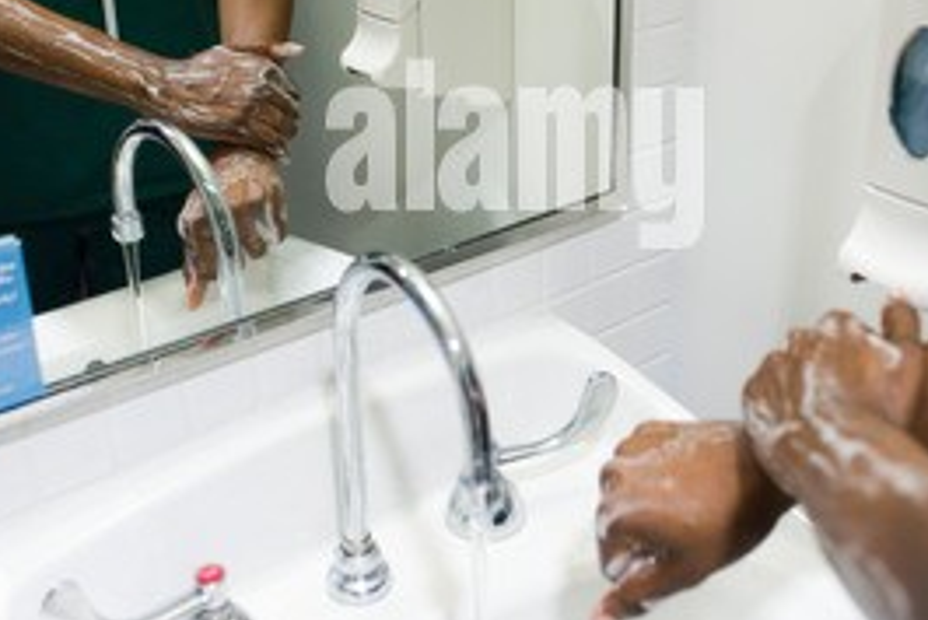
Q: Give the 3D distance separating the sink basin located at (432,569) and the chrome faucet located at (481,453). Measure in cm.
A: About 20.4 cm.
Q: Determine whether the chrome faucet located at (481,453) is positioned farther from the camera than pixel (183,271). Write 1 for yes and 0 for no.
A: 0
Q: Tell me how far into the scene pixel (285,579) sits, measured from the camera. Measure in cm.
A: About 100.0 cm.
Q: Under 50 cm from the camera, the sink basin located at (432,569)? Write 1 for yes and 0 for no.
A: 0
